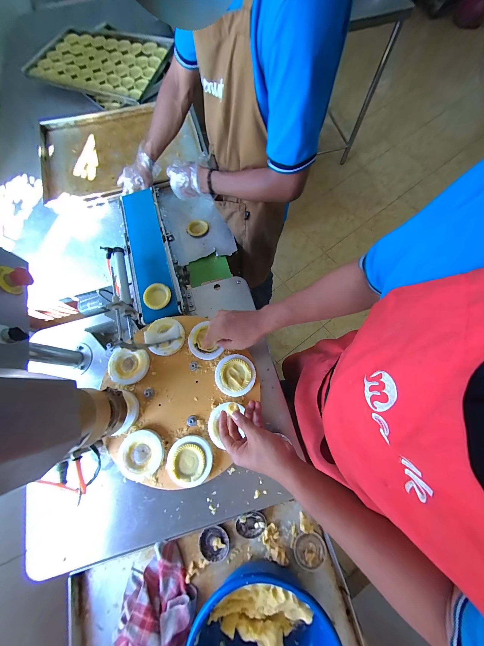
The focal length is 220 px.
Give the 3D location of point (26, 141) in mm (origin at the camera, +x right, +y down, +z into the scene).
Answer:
(-895, -751, 907)

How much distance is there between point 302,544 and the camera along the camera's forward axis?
52.6 cm

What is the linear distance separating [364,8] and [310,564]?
3.137 metres

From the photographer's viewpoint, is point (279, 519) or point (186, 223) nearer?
point (279, 519)

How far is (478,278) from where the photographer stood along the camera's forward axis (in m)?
0.164

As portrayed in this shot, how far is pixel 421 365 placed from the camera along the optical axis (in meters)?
0.184

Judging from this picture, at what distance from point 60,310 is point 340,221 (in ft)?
6.051

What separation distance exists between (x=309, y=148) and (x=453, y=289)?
39.0 cm

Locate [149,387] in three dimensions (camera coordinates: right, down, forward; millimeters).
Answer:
(-232, 163, 548)

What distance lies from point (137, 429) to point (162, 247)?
1.658 feet

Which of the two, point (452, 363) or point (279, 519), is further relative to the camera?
point (279, 519)

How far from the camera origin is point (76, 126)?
0.860 metres

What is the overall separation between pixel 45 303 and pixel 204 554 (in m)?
0.883

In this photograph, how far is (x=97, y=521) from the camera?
51.4 centimetres

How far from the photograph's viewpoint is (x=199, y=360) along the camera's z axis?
1.854 feet

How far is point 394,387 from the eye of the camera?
0.206m

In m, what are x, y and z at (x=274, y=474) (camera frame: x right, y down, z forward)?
(0.051, 0.238, 0.344)

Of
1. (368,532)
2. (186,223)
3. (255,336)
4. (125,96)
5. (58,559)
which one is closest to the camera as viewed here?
(368,532)

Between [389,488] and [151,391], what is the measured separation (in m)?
0.494

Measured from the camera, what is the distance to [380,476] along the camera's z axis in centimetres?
23.5

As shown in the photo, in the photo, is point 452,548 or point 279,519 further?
point 279,519

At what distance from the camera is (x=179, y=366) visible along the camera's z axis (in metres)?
0.563

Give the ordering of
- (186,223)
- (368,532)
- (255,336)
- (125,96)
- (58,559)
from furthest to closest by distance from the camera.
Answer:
(125,96)
(186,223)
(58,559)
(255,336)
(368,532)
